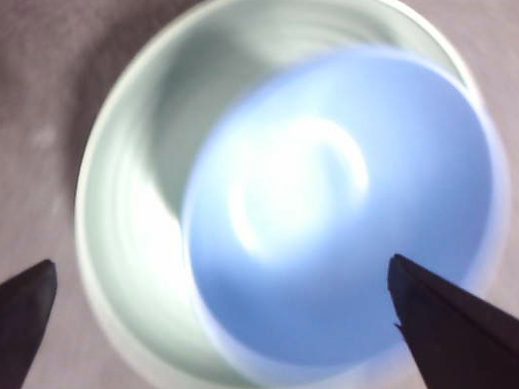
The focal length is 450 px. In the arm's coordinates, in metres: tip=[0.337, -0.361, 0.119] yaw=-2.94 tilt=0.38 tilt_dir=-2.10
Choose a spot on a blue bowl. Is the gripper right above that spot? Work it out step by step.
Blue bowl: pixel (361, 158)
Going straight down, the gripper lands at: (190, 226)
Offset right in the image ≈ 0.089 m
Offset up in the image ≈ 0.022 m
Image right, in the arm's axes = (cos(yaw), sin(yaw)) = (cos(-2.94), sin(-2.94)) = (-0.980, -0.200)
Image up, in the arm's axes = (-sin(yaw), cos(yaw)) = (0.200, -0.980)
Move = offset right × image right + offset up × image up = 0.089 × (-0.980, -0.200) + 0.022 × (0.200, -0.980) = (-0.083, -0.039) m
Goal = tip + move = (0.337, -0.361) + (-0.083, -0.039) = (0.254, -0.400) m
Length of the move = √((-0.083)² + (-0.039)²) = 0.092 m
Lined up (within 0.02 m)? 0.092 ≥ 0.02, so no
